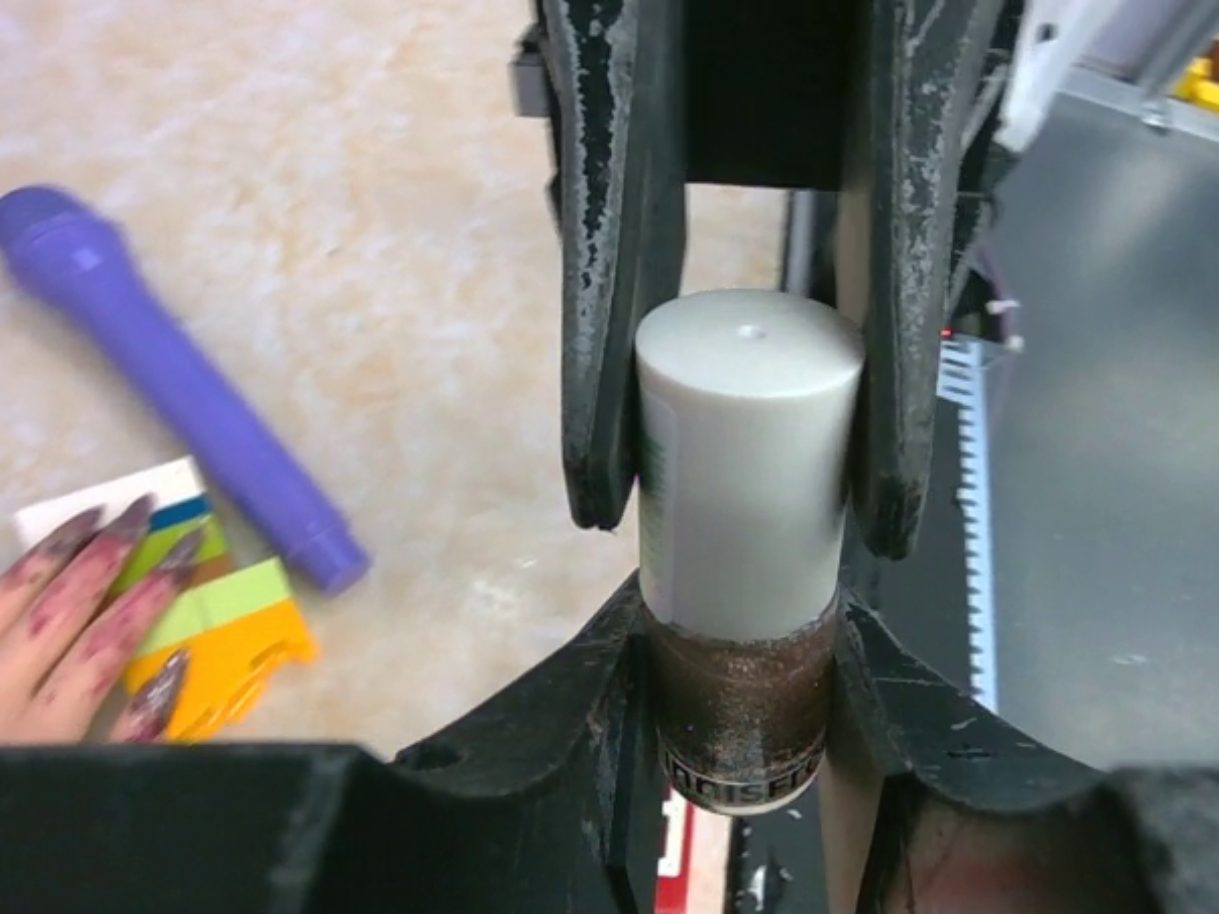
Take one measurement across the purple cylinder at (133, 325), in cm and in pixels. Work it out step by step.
Real size ≈ 23.2 cm
Opposite edges: (8, 194), (365, 567)
Size in the image = √((365 - 8)² + (567 - 194)²) = 516 px
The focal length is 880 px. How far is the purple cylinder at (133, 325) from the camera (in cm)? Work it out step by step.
Depth = focal length × real size / size in the image = 880 × 23.2 / 516 = 39.6 cm
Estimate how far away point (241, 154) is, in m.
0.478
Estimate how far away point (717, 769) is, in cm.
11.5
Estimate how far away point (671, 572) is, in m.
0.097
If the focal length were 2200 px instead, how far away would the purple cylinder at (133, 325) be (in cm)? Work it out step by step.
Depth = focal length × real size / size in the image = 2200 × 23.2 / 516 = 98.9 cm
